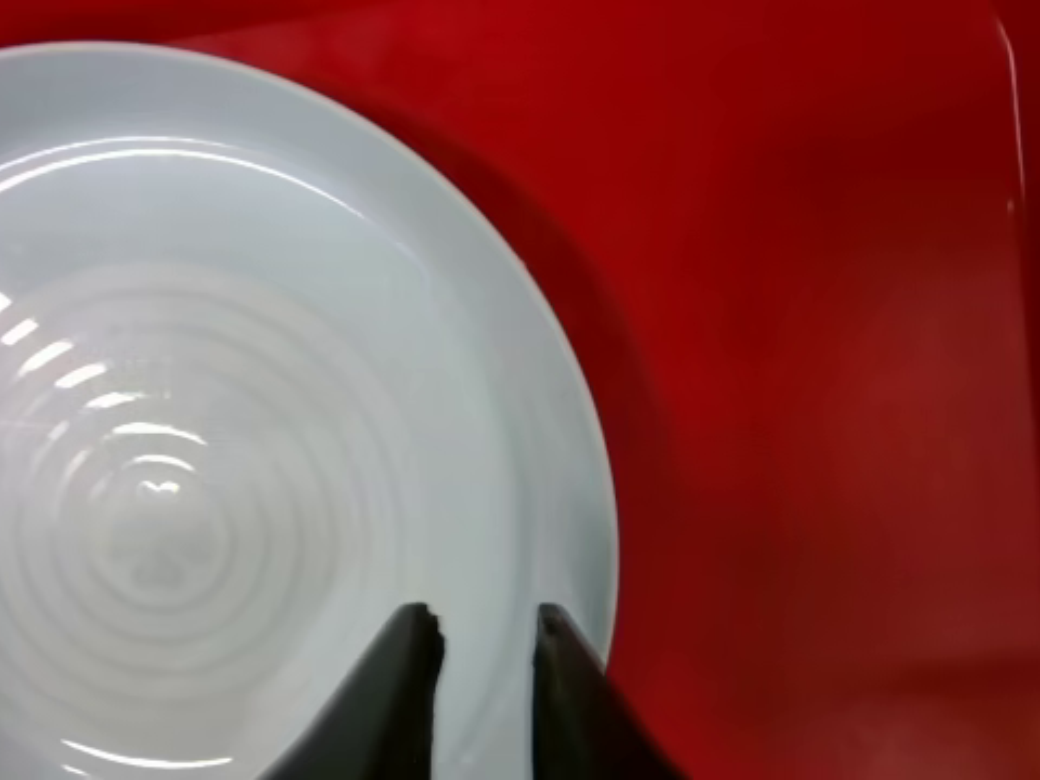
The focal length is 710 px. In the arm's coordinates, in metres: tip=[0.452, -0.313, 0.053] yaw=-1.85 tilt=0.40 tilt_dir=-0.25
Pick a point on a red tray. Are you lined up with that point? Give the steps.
Red tray: at (820, 193)
Going straight down, the gripper lands at: (486, 539)
Error right in the image ≈ 0.066 m
Error up in the image ≈ 0.072 m
Image right, in the arm's axes = (cos(yaw), sin(yaw)) = (cos(-1.85), sin(-1.85)) = (-0.276, -0.961)
Image up, in the arm's axes = (-sin(yaw), cos(yaw)) = (0.961, -0.276)
Move = error right × image right + error up × image up = 0.066 × (-0.276, -0.961) + 0.072 × (0.961, -0.276) = (0.051, -0.083) m
New position = tip + move = (0.452, -0.313) + (0.051, -0.083) = (0.503, -0.396) m
Distance to move = √(0.051² + (-0.083)²) = 0.097 m
Lined up (within 0.02 m)? 0.097 ≥ 0.02, so no
